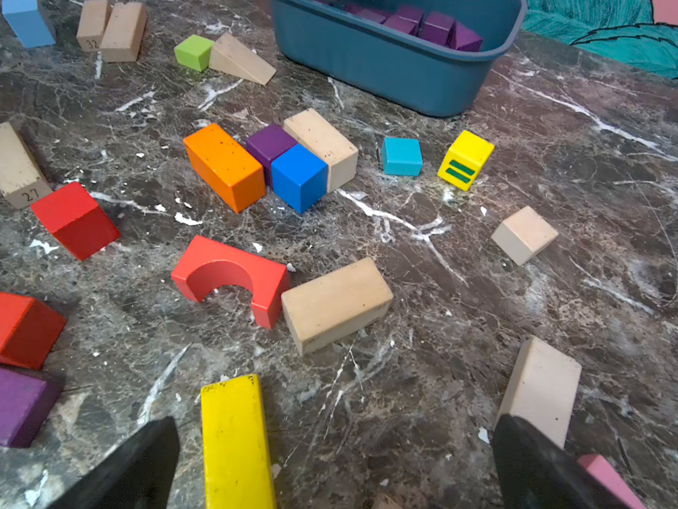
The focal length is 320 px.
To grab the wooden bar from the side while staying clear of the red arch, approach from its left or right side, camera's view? right
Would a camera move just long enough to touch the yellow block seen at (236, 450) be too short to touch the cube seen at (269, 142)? yes
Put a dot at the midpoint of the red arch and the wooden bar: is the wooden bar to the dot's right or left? right
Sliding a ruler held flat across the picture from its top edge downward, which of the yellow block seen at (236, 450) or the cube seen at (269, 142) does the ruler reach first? the cube
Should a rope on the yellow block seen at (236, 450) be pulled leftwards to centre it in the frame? no
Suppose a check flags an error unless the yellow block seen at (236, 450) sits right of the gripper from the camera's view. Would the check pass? no
